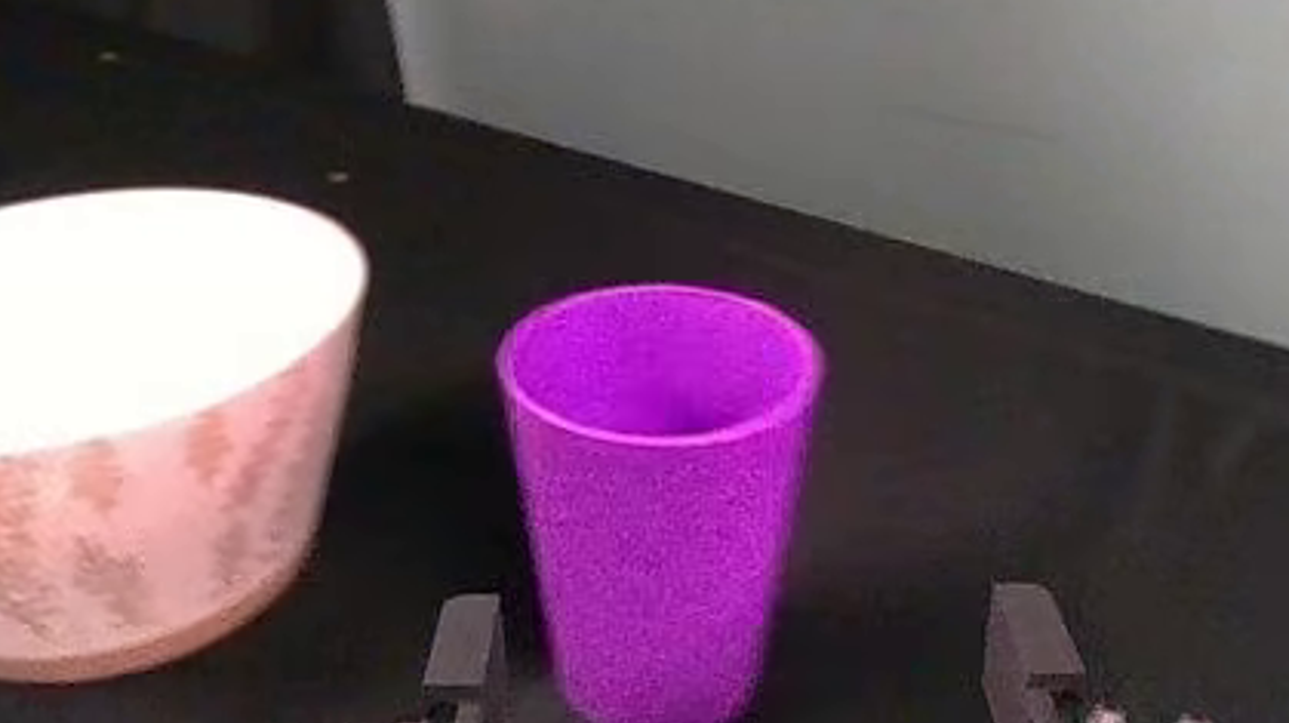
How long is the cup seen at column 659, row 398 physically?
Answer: Along its longest axis, the cup seen at column 659, row 398 measures 3.9 inches.
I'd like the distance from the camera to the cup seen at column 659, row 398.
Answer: The cup seen at column 659, row 398 is at a depth of 11.3 inches.
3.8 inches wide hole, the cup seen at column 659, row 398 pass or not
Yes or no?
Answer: yes
